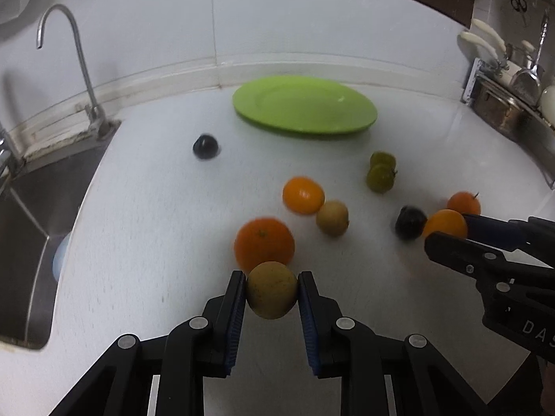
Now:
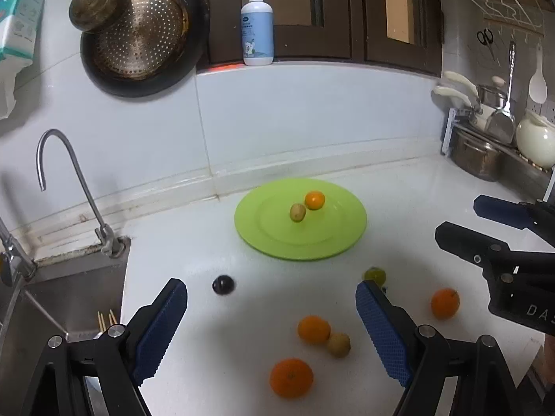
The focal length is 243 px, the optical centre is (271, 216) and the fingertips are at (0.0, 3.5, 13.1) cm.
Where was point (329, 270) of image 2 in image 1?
[330, 149]
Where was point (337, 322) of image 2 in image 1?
[333, 191]
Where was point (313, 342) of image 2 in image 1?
[300, 211]
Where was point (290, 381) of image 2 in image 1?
[261, 242]
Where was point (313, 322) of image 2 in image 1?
[303, 181]
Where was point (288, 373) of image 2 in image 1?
[260, 230]
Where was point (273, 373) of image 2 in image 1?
[242, 231]
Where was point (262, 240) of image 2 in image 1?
[258, 114]
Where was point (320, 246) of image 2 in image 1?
[323, 123]
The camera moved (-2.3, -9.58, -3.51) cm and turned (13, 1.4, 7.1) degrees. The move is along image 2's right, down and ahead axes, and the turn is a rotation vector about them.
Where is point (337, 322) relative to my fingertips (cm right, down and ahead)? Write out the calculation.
Same point in image 1: (333, 191)
Lens distortion: too large to triangulate
Depth ≈ 25.6 cm
Right of the camera ≈ 7.7 cm
Down from the camera ≈ 12.3 cm
Offset = (right, down, depth) - fingertips = (7.7, 12.3, 25.6) - (0.0, 3.5, 13.1) = (7.7, 8.8, 12.5) cm
Between the fingers? no
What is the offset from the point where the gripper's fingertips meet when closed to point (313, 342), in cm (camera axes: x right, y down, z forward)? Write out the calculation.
Same point in image 1: (300, 211)
Lens distortion: too large to triangulate
Depth ≈ 22.7 cm
Right of the camera ≈ 4.4 cm
Down from the camera ≈ 13.3 cm
Offset = (right, down, depth) - fingertips = (4.4, 13.3, 22.7) - (0.0, 3.5, 13.1) = (4.4, 9.8, 9.6) cm
Between the fingers? no
